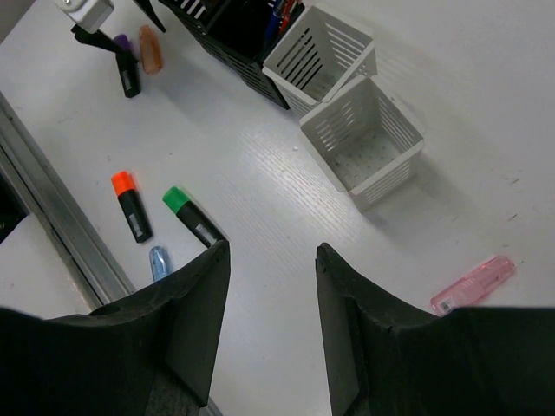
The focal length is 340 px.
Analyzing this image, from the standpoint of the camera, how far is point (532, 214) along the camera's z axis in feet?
1.072

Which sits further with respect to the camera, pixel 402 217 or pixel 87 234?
pixel 87 234

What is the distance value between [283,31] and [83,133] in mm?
379

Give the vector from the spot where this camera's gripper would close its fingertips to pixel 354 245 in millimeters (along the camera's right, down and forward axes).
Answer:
(81, 25, 224)

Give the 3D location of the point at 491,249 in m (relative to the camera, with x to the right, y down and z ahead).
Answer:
(0.203, 0.043, 0.332)

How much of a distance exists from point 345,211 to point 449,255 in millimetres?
115

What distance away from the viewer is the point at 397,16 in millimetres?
407

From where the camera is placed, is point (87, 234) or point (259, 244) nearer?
point (259, 244)

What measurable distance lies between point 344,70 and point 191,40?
0.244 metres

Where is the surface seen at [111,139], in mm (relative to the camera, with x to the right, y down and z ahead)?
(-262, -101, 510)

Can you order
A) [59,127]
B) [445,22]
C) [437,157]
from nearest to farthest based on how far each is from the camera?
1. [437,157]
2. [445,22]
3. [59,127]

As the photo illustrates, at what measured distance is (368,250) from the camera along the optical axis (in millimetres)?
367

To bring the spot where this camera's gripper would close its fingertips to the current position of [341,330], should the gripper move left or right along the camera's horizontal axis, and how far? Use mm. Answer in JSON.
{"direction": "right", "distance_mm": 19}

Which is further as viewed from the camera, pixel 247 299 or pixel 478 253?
pixel 247 299

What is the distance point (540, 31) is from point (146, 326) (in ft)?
1.518

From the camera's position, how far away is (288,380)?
367 millimetres

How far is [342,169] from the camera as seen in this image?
39.0 cm

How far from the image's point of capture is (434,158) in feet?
1.195

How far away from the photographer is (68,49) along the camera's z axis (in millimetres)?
579

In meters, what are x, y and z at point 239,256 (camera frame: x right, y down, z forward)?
(-0.055, 0.062, 0.412)

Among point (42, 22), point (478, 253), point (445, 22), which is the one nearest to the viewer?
point (478, 253)

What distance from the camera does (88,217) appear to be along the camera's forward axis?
1.630 ft

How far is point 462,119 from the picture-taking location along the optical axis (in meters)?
0.363

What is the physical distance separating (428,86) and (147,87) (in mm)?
391

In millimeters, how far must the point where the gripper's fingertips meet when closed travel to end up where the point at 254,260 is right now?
262

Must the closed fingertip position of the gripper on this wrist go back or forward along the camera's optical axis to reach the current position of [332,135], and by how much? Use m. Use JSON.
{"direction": "forward", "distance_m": 0.203}

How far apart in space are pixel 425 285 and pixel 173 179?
1.106ft
